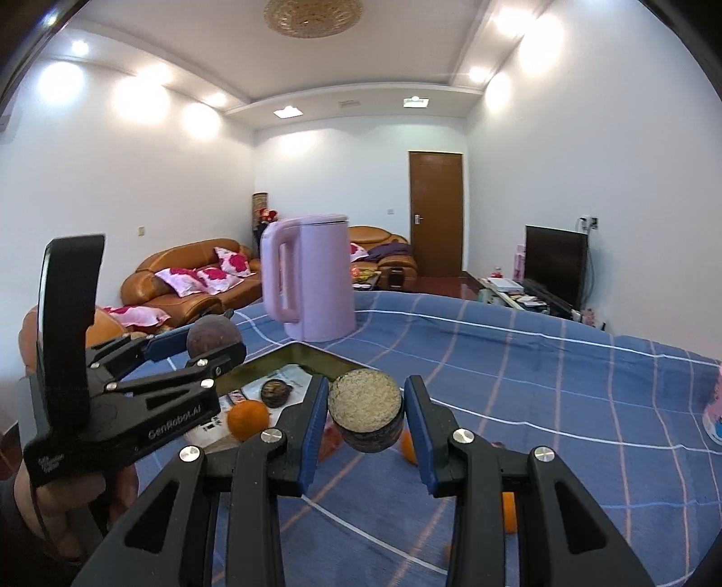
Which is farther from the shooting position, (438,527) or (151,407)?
(438,527)

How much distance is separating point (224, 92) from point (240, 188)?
161.9 centimetres

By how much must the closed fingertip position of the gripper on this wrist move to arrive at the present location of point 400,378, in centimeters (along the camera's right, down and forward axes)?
(4.7, 5.3, 23.1)

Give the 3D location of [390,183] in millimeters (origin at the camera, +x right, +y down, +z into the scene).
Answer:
(419, -2011, 4041)

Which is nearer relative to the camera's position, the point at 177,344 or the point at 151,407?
the point at 151,407

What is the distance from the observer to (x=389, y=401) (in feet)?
0.374

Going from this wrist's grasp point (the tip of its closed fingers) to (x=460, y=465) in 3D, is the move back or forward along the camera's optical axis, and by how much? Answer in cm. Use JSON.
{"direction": "back", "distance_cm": 6.4}

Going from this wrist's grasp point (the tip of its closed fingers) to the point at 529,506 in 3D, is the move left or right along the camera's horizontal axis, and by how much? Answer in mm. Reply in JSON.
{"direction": "right", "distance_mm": 42}

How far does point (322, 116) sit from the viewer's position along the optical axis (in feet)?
12.109

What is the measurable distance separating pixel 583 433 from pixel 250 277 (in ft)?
10.181

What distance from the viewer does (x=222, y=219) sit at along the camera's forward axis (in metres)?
3.407

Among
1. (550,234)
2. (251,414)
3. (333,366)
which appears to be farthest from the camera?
(550,234)

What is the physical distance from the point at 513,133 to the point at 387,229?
250.6cm

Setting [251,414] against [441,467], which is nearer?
[441,467]

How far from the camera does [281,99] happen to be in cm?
292.6

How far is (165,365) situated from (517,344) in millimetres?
547

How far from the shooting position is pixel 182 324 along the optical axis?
66.09 inches

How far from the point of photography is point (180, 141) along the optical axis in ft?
7.622

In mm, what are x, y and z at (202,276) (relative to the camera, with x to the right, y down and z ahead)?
(-1523, -326, 2285)

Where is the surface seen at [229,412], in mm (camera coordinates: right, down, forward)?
(-135, 102, 243)

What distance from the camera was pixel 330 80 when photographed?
2.663 meters

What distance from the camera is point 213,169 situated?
3.043 meters

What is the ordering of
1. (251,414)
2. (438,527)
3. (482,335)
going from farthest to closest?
(482,335)
(251,414)
(438,527)

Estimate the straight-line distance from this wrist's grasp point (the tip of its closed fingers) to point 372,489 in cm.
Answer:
13.0

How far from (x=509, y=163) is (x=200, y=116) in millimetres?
3858

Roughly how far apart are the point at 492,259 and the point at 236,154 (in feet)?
13.225

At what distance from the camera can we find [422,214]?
13.642ft
